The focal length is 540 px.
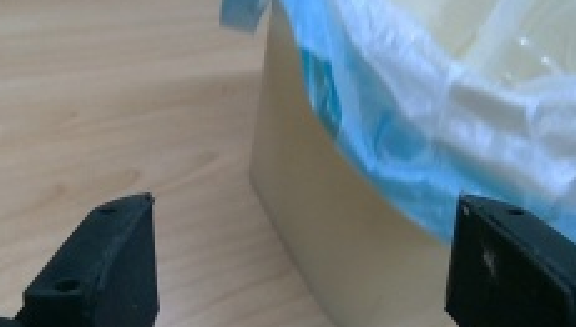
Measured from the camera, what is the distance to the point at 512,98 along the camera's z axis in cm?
15.6

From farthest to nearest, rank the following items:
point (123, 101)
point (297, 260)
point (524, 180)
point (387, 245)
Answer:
1. point (123, 101)
2. point (297, 260)
3. point (387, 245)
4. point (524, 180)

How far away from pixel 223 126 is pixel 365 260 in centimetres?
16.2

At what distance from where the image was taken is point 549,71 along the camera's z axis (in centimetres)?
29.5

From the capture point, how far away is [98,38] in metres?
0.399

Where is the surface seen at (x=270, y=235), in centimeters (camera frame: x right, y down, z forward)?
(-1.0, 3.9, 29.1)

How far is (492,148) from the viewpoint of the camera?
15.5 centimetres

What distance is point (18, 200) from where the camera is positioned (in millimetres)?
272

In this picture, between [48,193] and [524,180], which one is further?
[48,193]

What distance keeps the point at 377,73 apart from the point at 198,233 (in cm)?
15.4

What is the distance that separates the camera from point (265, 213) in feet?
0.992

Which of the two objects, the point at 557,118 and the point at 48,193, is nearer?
the point at 557,118

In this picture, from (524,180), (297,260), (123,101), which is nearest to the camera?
(524,180)

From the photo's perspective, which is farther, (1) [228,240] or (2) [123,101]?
(2) [123,101]

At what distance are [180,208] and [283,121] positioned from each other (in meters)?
0.077

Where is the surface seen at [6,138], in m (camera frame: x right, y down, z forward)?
(-0.163, -0.015, 0.304)

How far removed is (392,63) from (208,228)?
6.16 inches

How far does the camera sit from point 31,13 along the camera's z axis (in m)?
0.408

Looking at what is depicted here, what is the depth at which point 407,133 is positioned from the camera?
6.31 inches

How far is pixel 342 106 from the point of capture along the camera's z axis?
0.167 metres

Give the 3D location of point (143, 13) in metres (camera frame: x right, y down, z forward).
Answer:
(-0.118, -0.121, 0.441)

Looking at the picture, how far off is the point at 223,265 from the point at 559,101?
17.0cm

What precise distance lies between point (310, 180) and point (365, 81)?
8.8 centimetres
